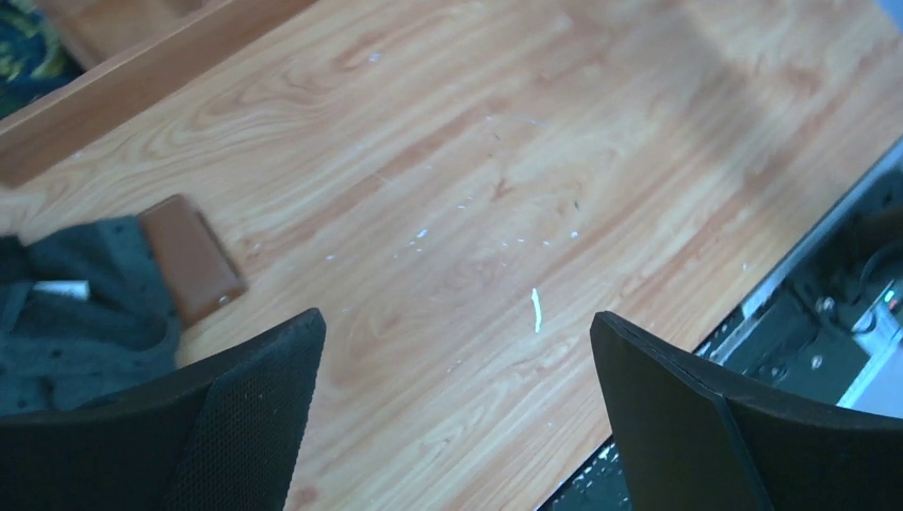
Distance from the end of the fingers to the dark dotted cloth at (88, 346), please.
=> Close to 0.237 metres.
